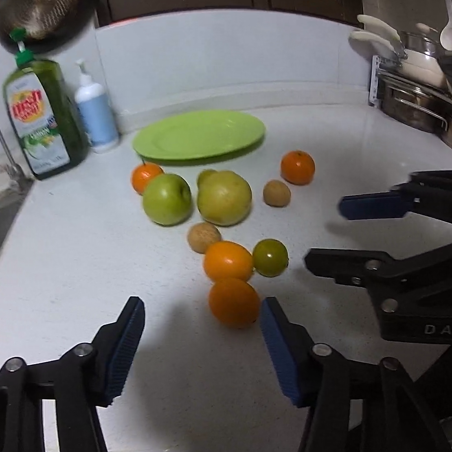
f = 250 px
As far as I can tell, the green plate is 41.4 centimetres from the camera.
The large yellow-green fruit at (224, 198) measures 5.0 centimetres across.
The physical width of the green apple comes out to 4.8 centimetres.
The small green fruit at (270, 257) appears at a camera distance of 17.9 centimetres.
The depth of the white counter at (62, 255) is 24.0 centimetres.
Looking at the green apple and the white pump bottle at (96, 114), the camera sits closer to the green apple.
